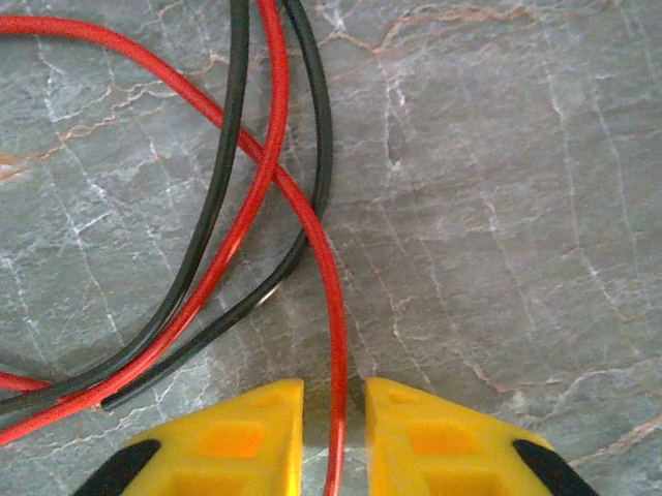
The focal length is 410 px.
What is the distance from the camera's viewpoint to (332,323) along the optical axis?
0.087 m

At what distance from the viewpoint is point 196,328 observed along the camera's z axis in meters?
0.092

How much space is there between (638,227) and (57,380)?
13.6 cm

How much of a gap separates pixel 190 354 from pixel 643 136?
0.348 ft

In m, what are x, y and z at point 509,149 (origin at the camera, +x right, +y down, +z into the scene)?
(0.036, -0.020, 0.082)

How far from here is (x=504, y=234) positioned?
8.5 cm

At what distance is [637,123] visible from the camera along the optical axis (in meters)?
0.080

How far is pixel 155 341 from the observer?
0.295 ft

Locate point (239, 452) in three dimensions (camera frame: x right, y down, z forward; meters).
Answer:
(-0.017, 0.037, 0.072)

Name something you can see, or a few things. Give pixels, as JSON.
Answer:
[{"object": "red cable", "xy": [333, 311]}]

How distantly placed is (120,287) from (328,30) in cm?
7.2

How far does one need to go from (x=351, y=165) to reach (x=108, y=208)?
5.4cm

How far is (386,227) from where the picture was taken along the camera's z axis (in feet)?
0.283

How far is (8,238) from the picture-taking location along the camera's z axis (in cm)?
9.1

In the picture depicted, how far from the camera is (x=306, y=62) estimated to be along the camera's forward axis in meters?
0.080
